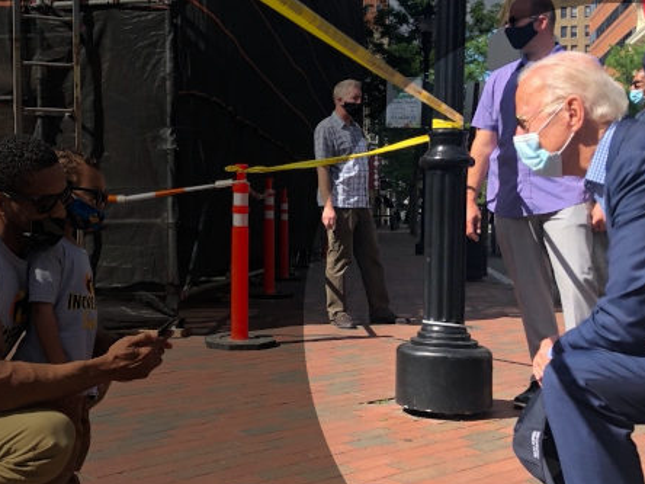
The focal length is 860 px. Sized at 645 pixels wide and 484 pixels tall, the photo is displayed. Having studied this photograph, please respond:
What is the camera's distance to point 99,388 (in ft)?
9.67

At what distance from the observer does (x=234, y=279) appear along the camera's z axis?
6.46 meters

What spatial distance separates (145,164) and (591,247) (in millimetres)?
4060

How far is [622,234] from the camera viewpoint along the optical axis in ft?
6.56

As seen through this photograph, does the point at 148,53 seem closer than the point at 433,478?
No

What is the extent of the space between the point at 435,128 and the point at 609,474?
2559 mm

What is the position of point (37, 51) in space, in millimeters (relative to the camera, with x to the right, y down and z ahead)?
(-2309, -1538, 6982)

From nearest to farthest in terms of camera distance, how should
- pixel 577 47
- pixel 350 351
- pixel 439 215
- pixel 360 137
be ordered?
pixel 577 47
pixel 439 215
pixel 350 351
pixel 360 137

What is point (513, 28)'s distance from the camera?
11.8 ft

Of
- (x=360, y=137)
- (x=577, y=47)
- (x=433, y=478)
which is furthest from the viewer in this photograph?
(x=360, y=137)

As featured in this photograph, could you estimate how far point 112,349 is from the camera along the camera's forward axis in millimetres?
2506

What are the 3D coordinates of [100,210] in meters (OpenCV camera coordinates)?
(-0.76, -0.11, 2.96)

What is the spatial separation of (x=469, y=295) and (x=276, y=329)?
3.67 m

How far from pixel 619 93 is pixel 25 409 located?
6.18ft

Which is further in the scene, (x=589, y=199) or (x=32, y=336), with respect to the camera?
(x=589, y=199)

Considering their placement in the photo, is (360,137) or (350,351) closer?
(350,351)

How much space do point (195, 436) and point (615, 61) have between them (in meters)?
2.61

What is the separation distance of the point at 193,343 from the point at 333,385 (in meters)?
1.93

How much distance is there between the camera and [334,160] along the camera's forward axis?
6.80 metres

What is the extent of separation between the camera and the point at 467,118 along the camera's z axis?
471 centimetres

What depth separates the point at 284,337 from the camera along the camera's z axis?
6.84m

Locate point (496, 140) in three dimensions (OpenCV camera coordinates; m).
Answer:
(0.91, -0.53, 4.51)

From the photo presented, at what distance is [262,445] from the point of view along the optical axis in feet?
12.8
